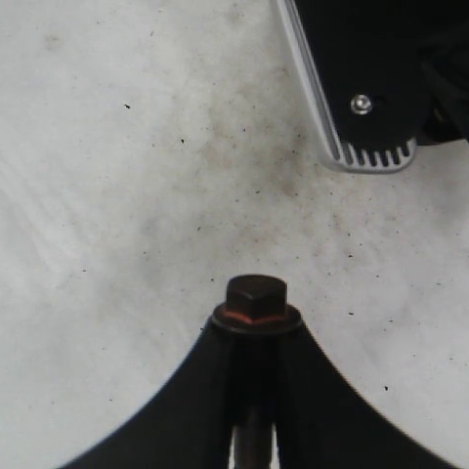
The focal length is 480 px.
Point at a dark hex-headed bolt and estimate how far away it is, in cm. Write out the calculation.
Pixel: (255, 297)
Edge pixels: (226, 299), (285, 299)
Size in the image = 285 − 226 = 59 px
Real size ≈ 1.3 cm
Depth = focal length × real size ÷ size in the image = 480 × 1.3 ÷ 59 = 10.6 cm
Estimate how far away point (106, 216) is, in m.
0.244
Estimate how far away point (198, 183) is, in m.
0.249
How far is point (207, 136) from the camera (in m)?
0.253
